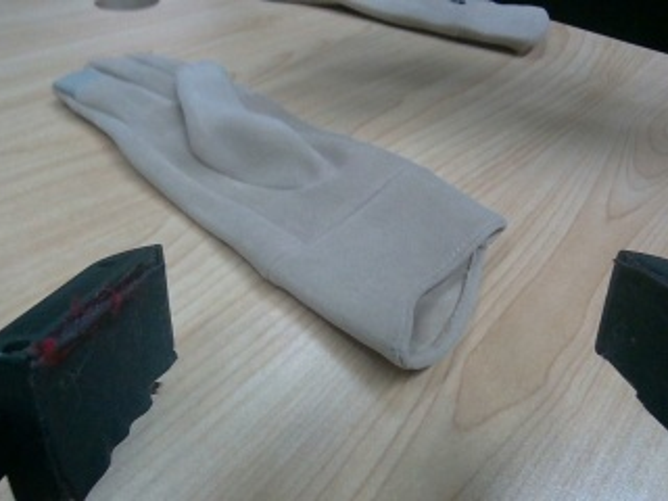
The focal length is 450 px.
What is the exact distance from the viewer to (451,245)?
169 mm

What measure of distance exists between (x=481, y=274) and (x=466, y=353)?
37 mm

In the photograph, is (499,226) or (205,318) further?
(499,226)

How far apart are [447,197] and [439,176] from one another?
14 millimetres

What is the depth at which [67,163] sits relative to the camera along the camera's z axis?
0.21 meters

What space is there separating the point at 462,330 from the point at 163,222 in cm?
12.2

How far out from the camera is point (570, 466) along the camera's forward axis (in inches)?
4.71

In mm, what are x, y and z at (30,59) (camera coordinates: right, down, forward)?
(-191, -120, 286)

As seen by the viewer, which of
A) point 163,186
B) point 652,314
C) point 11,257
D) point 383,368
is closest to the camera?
point 652,314

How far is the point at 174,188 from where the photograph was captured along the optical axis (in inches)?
7.74

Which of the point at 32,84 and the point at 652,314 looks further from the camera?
the point at 32,84

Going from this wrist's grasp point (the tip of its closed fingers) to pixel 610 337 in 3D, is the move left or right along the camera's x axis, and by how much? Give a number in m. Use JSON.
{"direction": "right", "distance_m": 0.039}

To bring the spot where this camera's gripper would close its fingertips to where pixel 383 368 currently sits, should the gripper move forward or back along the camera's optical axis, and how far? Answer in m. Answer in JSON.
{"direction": "forward", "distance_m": 0.026}

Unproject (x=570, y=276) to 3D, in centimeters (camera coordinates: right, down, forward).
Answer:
(9.0, 1.0, 17.0)

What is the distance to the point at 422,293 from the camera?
6.06 inches

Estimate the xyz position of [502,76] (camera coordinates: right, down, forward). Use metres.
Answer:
(0.112, -0.116, 0.298)

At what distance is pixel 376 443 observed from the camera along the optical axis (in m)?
0.12

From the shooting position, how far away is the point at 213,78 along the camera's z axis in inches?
8.77

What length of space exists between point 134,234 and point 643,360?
16.7cm

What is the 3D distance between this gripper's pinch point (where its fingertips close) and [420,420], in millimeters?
45

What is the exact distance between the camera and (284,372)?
0.449 feet

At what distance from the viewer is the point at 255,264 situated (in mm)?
167

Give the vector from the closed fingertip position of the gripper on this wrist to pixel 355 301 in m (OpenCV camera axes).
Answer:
(-0.004, 0.009, 0.037)

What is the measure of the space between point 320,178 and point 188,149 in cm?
6.4

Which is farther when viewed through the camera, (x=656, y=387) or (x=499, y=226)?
(x=499, y=226)

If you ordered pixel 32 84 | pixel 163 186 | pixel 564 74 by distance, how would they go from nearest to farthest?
pixel 163 186 → pixel 32 84 → pixel 564 74

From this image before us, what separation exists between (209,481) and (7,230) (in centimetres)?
13.0
